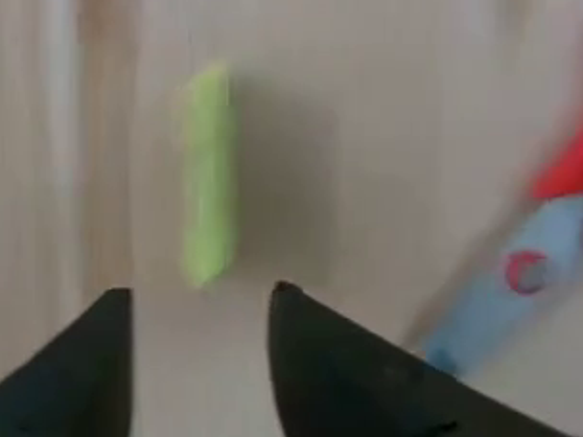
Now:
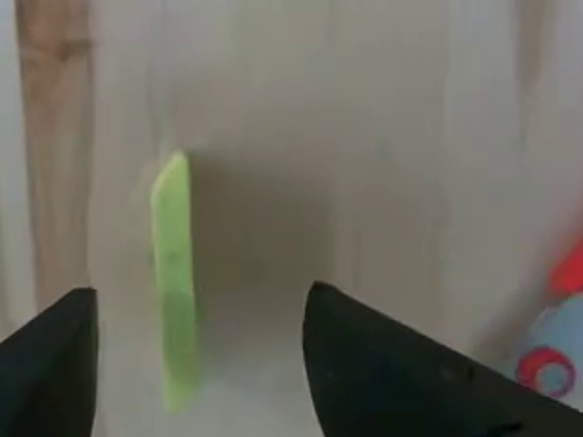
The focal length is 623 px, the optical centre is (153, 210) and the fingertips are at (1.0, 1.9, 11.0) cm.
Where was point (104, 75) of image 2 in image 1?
[149, 3]
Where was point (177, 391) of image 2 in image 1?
[206, 273]
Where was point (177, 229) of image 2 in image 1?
[204, 131]
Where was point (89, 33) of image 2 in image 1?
out of view
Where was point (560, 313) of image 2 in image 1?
[538, 219]
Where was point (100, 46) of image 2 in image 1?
out of view
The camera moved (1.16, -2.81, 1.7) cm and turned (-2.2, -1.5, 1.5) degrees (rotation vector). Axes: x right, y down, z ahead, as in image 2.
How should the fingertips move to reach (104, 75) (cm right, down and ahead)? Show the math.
In image 1: (149, 3)
Lens distortion: small
With the camera's turn undone = (149, 3) rotated by (2.2, 1.5, -1.5) degrees = (160, -24)
Shift in y = -24 - 75 = -99 px
Pixels from centre = -24 - 210 = -234 px
Depth = (focal length · move down - pixels from centre · move ahead) / shift = (623 · (-2.81) - (-234) · 1.7) / (-99) = (-1750.63 - (-397.8)) / (-99) = -1352.83 / (-99) = 13.7 cm
Right of the camera = (x - centre x) · depth / focal length = (104 - 153) · 13.7 / 623 = -1.1 cm
Down from the camera = (y - centre y) · depth / focal length = (75 - 210) · 13.7 / 623 = -3.0 cm
Offset = (right, down, depth) - fingertips = (-1.1, -3.0, 13.7) - (1.0, 1.9, 11.0) = (-2.1, -4.9, 2.7) cm
Is that point where the fingertips would close? no
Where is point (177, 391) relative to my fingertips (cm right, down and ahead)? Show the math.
In image 1: (206, 273)
Lens distortion: small
With the camera's turn undone = (206, 273) rotated by (2.2, 1.5, -1.5) degrees = (224, 247)
Shift in y = 247 - 391 = -144 px
Pixels from centre = 247 - 210 = 37 px
Depth = (focal length · move down - pixels from centre · move ahead) / shift = (623 · (-2.81) - 37 · 1.7) / (-144) = (-1750.63 - 62.9) / (-144) = -1813.53 / (-144) = 12.6 cm
Right of the camera = (x - centre x) · depth / focal length = (177 - 153) · 12.6 / 623 = 0.5 cm
Down from the camera = (y - centre y) · depth / focal length = (391 - 210) · 12.6 / 623 = 3.7 cm
Offset = (right, down, depth) - fingertips = (0.5, 3.7, 12.6) - (1.0, 1.9, 11.0) = (-0.5, 1.8, 1.6) cm
Is that point where the fingertips would close? no
